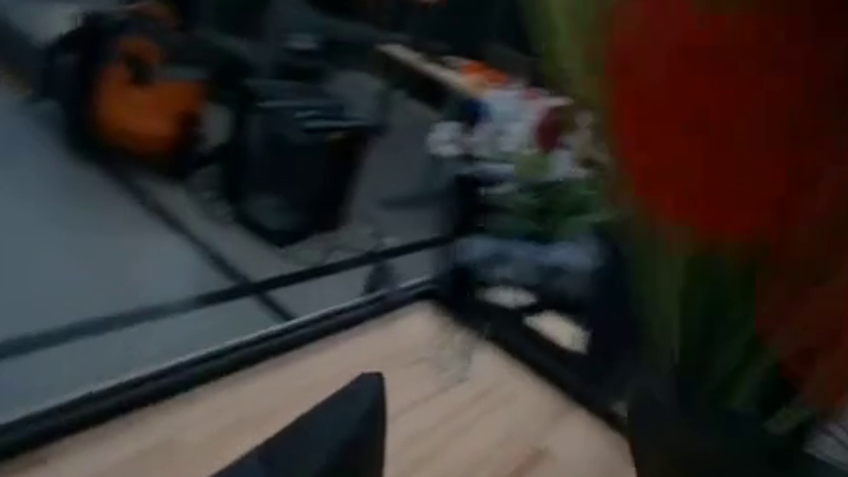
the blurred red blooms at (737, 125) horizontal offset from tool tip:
right 2 centimetres
